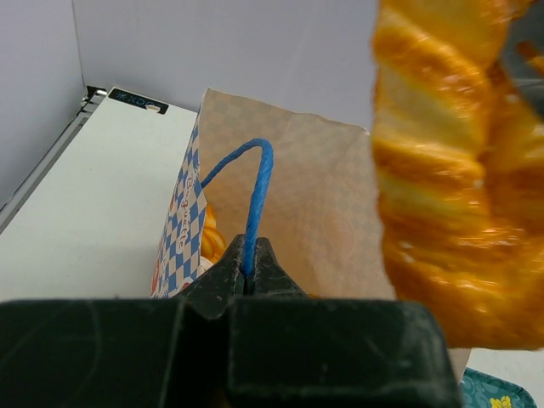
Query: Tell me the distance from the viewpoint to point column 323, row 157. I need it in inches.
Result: Depth: 13.4 inches.
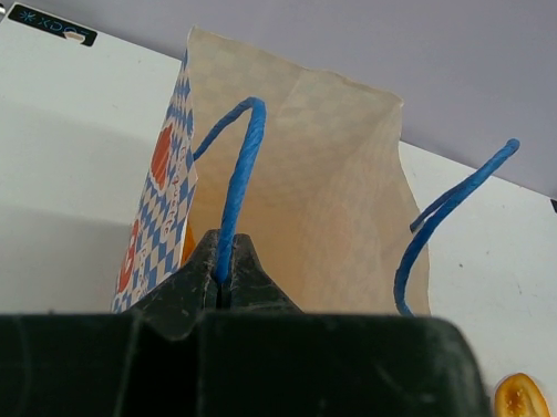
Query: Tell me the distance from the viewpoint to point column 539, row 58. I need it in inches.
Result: Depth: 24.8 inches.
